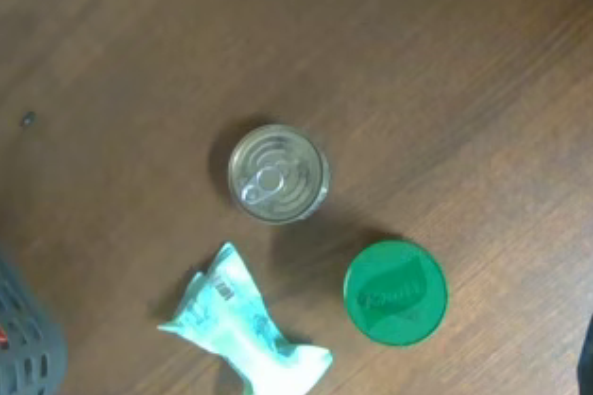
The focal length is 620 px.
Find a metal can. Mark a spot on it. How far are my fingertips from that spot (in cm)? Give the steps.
Where the fingertips would meet: pixel (272, 342), depth ≈ 9.5 cm
Metal can: pixel (276, 159), depth ≈ 47.3 cm
Forward = object depth - fingertip depth = 47.3 - 9.5 = 37.8 cm
Right of the fingertips ≈ 0.2 cm
Down from the fingertips ≈ -0.2 cm
Distance = sqrt(forward^2 + right^2 + down^2) = sqrt(37.8^2 + 0.2^2 + (-0.2)^2) = 37.8 cm
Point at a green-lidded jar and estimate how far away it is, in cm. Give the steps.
Location: (395, 288)
Edges: (396, 240), (396, 344)
Apparent size = 344 - 240 = 104 px
Real size ≈ 6.4 cm
Distance from the camera = focal length * real size / apparent size = 620 * 6.4 / 104 = 38.2 cm
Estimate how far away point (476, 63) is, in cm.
48.3
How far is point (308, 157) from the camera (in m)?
0.468
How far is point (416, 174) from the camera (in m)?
0.479
